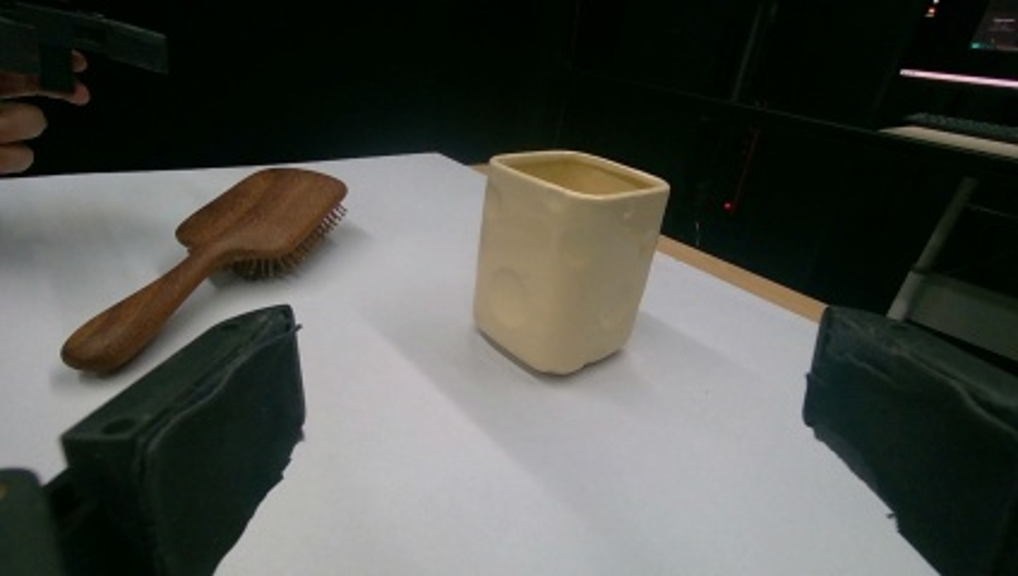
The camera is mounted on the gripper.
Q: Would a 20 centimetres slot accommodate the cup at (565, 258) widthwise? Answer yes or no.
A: Yes
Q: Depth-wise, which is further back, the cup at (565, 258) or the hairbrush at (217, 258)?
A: Probably the hairbrush.
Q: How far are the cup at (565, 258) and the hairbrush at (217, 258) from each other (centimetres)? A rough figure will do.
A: It's about 22 centimetres.
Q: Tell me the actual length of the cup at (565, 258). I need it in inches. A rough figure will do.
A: around 5 inches
